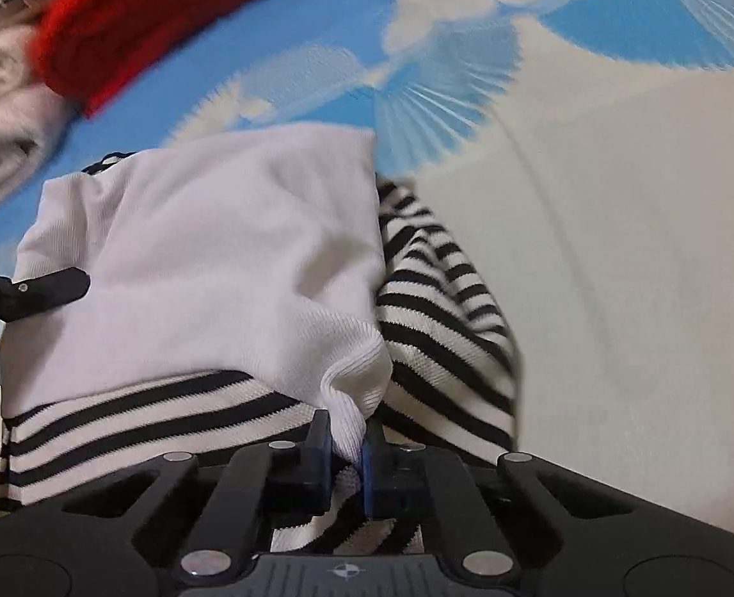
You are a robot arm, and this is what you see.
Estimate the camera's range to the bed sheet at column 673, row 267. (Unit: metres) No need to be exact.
about 0.19 metres
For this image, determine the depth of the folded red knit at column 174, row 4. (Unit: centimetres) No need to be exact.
about 67 centimetres
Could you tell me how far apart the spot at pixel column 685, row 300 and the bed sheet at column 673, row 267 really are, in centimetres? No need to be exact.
about 2 centimetres
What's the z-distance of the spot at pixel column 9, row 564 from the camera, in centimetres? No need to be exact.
about 4 centimetres
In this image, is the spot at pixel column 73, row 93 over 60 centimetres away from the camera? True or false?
true
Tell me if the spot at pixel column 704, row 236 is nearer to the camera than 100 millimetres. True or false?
false
